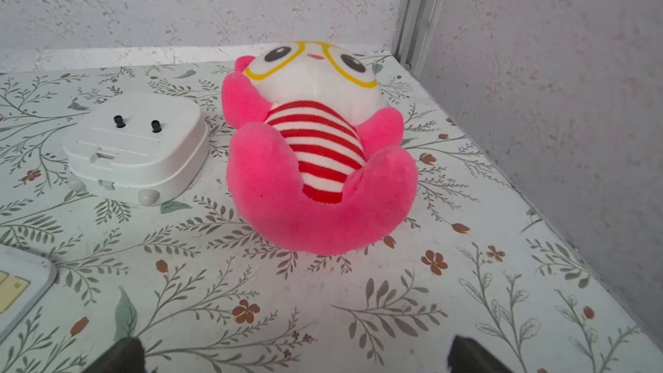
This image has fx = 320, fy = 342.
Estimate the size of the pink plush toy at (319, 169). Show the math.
Real span ≈ 15.5 cm
Edges: (286, 44), (342, 252)
Apparent span = √((342 − 286)² + (252 − 44)²) = 215 px
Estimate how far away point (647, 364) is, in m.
0.175
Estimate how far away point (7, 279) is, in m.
0.193
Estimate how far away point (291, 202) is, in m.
0.171
